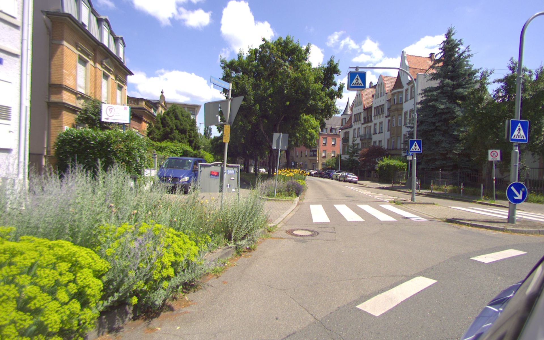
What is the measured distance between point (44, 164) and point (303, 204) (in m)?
12.4

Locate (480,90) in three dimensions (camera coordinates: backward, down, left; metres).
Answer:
(-19.31, -5.04, -14.54)

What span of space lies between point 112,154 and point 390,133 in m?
46.2

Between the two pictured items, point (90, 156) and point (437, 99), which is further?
point (437, 99)

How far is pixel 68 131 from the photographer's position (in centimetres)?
1258

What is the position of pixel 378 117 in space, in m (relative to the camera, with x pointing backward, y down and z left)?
(-52.46, -8.84, -20.47)

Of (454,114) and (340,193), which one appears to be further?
(454,114)

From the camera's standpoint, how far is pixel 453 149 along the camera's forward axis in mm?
24631

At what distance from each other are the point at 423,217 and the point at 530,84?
587 inches

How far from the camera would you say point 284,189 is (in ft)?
44.8

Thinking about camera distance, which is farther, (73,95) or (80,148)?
(73,95)

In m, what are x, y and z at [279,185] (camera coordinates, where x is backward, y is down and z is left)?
(-13.90, 0.88, -0.55)

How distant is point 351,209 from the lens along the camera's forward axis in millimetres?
10301

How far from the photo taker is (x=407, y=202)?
12.4 meters

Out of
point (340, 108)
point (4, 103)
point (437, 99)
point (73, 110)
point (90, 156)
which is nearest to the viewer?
point (4, 103)

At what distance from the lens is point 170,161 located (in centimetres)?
1602

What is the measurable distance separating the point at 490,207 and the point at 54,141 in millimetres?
19792

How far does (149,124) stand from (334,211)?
22.4 meters

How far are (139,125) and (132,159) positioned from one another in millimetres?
13720

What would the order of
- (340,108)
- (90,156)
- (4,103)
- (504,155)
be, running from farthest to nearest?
(340,108), (504,155), (90,156), (4,103)

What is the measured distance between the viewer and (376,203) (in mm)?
12336

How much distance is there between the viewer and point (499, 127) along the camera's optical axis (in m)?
18.2

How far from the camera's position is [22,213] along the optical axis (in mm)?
2788
